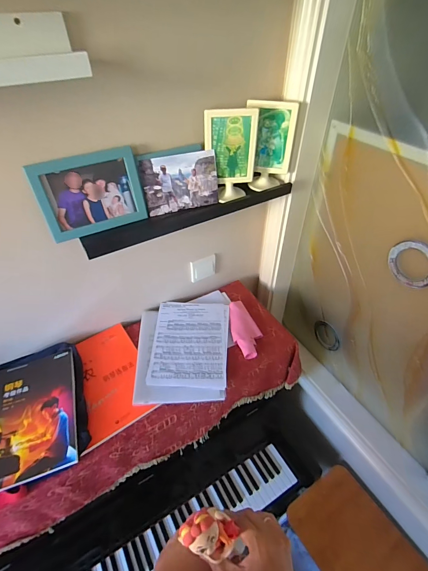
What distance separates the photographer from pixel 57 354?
0.830 metres

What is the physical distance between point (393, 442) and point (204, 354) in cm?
69.0

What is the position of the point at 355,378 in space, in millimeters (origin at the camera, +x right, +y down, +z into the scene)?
(482, 318, 1038)

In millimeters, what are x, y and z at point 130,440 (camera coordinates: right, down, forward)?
(-201, 371, 727)

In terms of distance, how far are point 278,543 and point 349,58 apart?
86.6 cm

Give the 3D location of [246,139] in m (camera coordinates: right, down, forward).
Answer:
(0.074, -0.334, 0.698)

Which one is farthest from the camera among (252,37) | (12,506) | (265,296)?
(265,296)

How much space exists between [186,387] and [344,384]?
0.631 m

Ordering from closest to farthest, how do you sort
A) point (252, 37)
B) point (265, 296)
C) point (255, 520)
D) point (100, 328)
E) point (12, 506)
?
1. point (255, 520)
2. point (12, 506)
3. point (252, 37)
4. point (100, 328)
5. point (265, 296)

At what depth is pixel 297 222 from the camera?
0.989m

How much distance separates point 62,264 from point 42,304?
0.433ft

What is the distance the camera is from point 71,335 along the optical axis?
93.5 cm

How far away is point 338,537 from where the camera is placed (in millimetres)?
954

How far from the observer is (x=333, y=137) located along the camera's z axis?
0.758 metres

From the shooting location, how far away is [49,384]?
2.526 ft

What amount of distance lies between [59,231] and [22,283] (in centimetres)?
30.7

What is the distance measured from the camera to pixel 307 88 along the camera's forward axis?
679 mm

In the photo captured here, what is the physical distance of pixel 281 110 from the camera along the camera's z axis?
0.695 metres

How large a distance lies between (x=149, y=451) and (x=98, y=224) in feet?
1.982

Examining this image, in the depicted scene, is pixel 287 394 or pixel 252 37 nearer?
pixel 252 37

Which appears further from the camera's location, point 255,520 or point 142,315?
point 142,315

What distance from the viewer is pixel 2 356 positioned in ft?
2.788
